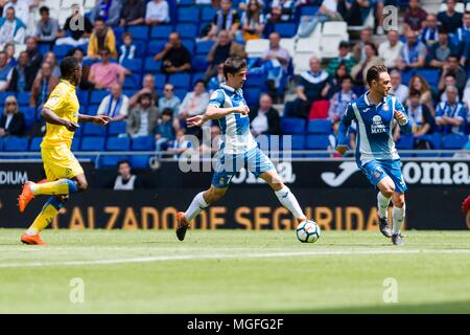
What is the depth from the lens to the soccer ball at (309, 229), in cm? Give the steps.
Opposite edges: (295, 231), (320, 231)
Physical span across the view ~ 30.5 cm
Span in the image = 320 - 295 = 25 px
Focal length ~ 1220 px
Distance from the camera = focal length * physical span / span in the image = 1220 * 30.5 / 25 = 1488.4 cm
